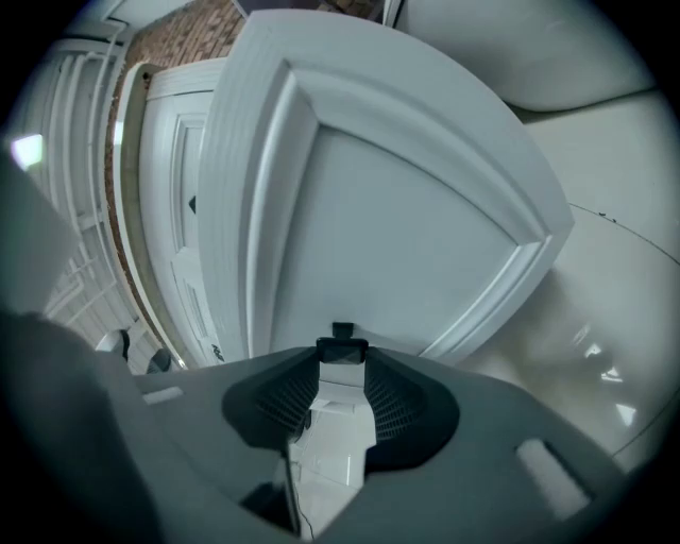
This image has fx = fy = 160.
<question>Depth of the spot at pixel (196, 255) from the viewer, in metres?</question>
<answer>About 0.217 metres.</answer>
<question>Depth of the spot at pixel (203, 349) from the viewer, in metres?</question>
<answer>About 0.394 metres.</answer>
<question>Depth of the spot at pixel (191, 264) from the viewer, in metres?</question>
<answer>About 0.226 metres.</answer>
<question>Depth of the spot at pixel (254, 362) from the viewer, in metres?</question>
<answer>About 0.067 metres.</answer>
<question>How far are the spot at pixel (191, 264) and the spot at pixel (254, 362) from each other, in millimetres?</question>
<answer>About 281 millimetres.</answer>
